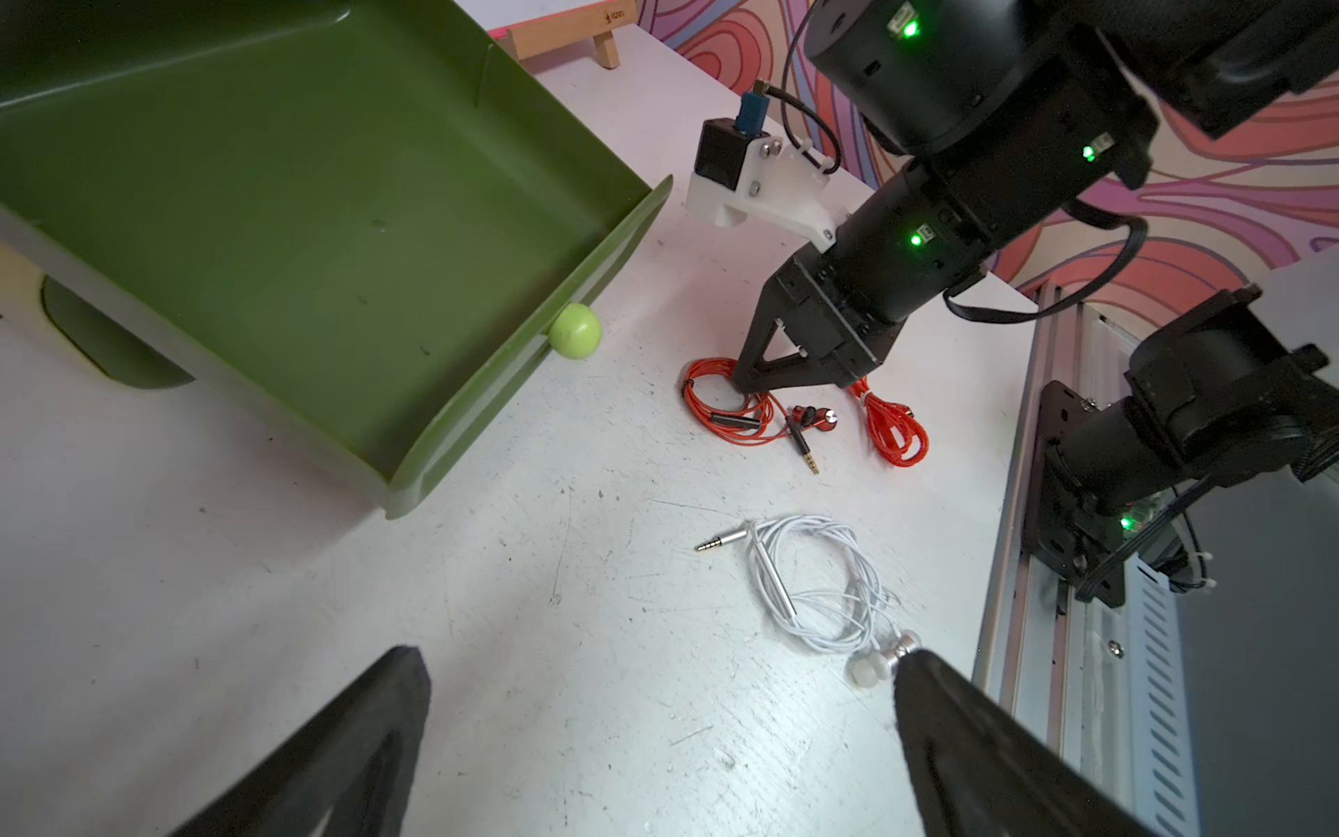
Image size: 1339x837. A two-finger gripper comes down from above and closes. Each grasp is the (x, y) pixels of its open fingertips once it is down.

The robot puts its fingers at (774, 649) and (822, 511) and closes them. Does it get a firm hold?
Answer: Yes

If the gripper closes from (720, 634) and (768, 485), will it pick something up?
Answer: No

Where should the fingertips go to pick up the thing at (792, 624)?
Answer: [[794, 666], [827, 509]]

